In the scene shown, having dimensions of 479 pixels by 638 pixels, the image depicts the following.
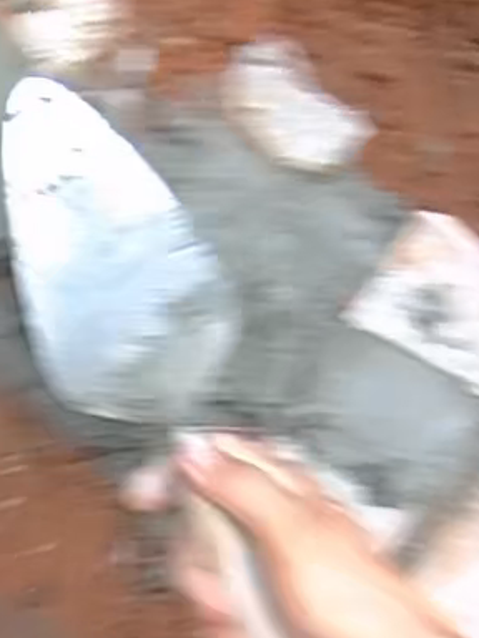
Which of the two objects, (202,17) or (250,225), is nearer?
(250,225)

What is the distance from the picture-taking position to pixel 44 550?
1.893 ft

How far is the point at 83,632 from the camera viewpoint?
0.574m

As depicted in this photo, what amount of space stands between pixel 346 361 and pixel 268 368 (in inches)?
1.84

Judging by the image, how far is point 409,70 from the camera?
2.121ft

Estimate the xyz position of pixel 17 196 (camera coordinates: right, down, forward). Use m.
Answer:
(-0.104, -0.057, 0.456)

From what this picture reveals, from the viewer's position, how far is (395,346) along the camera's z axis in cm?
59.2

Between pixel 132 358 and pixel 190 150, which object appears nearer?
pixel 132 358

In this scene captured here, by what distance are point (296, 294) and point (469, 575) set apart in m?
0.201

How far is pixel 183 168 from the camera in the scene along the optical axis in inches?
22.88

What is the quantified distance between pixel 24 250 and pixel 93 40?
0.203m

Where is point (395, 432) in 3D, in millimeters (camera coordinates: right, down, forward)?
(90, 67, 565)

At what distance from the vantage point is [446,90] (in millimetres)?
642

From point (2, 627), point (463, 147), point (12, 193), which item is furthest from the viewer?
point (463, 147)

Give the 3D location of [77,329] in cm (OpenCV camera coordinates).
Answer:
(-7.6, 0.5, 45.3)

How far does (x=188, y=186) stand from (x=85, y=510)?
20.4cm

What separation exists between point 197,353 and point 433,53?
0.285 m

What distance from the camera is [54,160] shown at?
1.502 feet

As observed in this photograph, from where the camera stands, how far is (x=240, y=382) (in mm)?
552

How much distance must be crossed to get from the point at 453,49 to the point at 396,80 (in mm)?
39

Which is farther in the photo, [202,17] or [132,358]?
[202,17]

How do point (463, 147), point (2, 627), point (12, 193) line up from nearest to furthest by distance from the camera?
point (12, 193), point (2, 627), point (463, 147)

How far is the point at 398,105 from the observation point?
0.657 m
